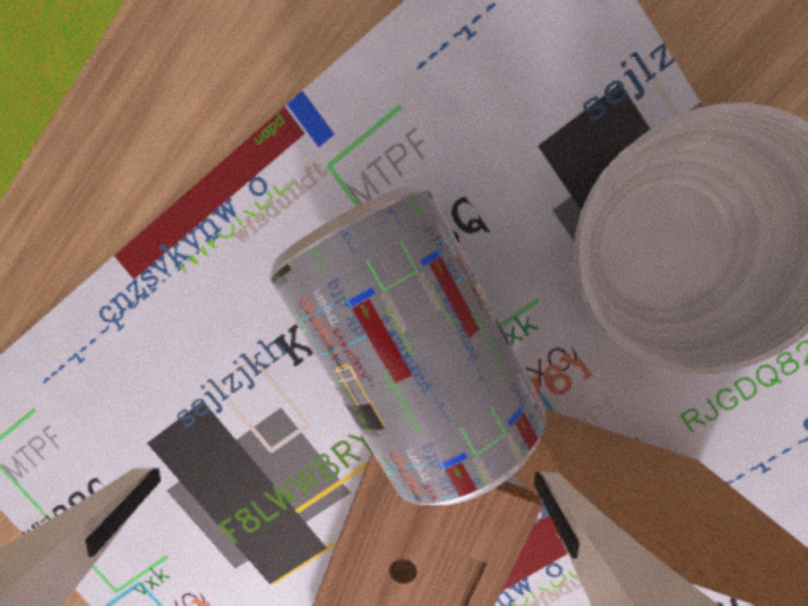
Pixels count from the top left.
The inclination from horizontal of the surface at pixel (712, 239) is 0 degrees.
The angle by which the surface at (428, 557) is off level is 0 degrees.
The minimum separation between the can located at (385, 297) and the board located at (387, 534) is 0.011 m.
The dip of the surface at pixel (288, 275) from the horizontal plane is 36 degrees.
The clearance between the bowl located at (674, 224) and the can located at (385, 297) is 0.035 m.
